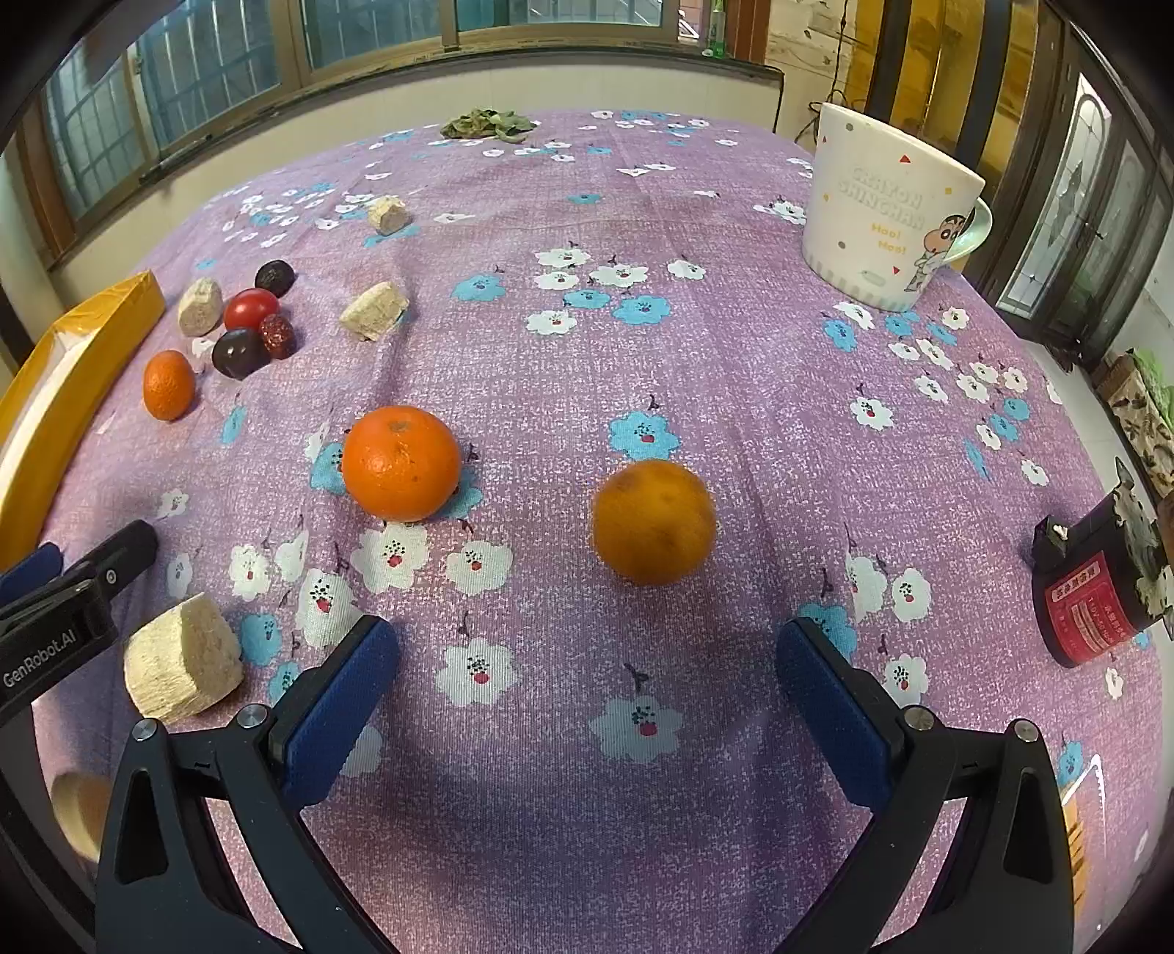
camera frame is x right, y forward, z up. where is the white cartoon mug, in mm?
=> (149, 150, 137)
